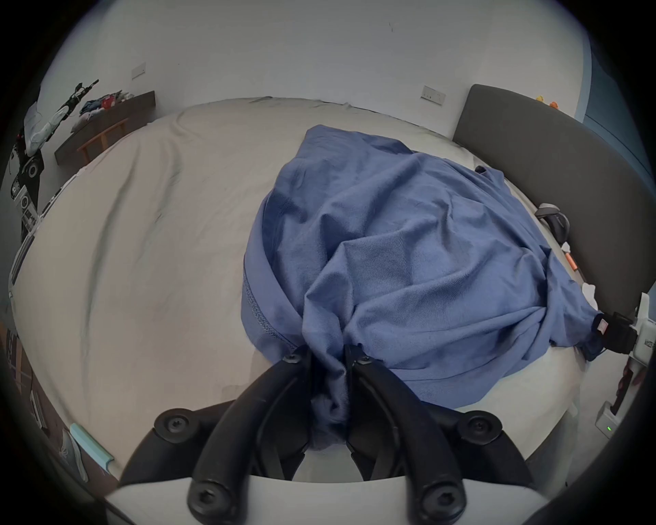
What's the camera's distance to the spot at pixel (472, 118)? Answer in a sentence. The estimated depth of the spot at pixel (472, 118) from the camera is 78.6 cm.
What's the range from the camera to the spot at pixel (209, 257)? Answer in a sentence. The camera is separated from the spot at pixel (209, 257) by 13.3 cm.
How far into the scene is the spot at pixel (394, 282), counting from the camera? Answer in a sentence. The z-distance from the camera to the spot at pixel (394, 282) is 13.4 cm.
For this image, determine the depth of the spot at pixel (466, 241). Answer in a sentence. The distance from the camera to the spot at pixel (466, 241) is 16.6 cm.
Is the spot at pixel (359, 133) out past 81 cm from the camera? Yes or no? No.
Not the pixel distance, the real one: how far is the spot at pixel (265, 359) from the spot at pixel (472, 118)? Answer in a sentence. The vector from the spot at pixel (265, 359) to the spot at pixel (472, 118) has a length of 154.0 cm.
